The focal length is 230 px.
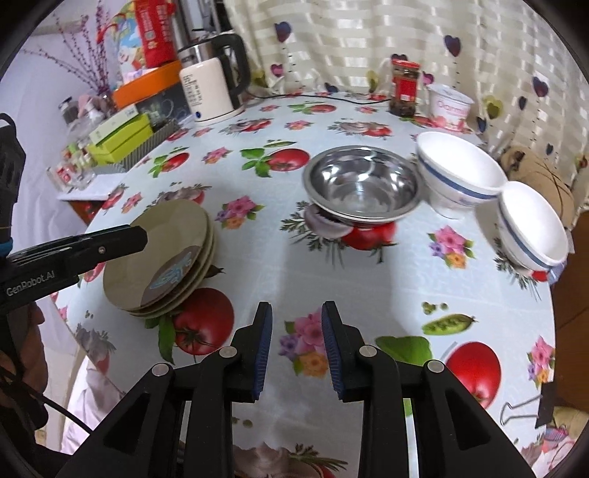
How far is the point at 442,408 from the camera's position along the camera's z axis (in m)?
0.04

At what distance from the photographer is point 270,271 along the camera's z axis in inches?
8.26

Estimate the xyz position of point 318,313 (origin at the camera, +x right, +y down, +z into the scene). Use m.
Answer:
(0.020, 0.052, 0.179)

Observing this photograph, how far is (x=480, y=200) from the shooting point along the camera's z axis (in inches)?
6.25

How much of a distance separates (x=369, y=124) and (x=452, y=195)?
0.917 ft

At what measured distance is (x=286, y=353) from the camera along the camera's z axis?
16.3 centimetres

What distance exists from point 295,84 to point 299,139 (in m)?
0.34

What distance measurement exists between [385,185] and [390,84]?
0.44 m

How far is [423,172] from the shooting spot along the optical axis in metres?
0.19

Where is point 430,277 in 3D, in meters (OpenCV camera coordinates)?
(0.125, 0.025, 0.181)

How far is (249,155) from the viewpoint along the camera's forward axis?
34.5cm

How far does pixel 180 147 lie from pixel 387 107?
1.644ft

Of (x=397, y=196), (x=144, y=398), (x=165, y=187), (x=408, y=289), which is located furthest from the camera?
(x=165, y=187)

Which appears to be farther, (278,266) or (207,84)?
(207,84)

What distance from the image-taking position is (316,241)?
0.22 m

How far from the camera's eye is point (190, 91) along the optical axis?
420mm

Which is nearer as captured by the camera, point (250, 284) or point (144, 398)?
point (144, 398)

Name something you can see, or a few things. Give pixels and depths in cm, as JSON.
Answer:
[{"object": "small patterned plate", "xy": [172, 274], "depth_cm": 18.4}, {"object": "electric kettle", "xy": [211, 88], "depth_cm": 42.0}]
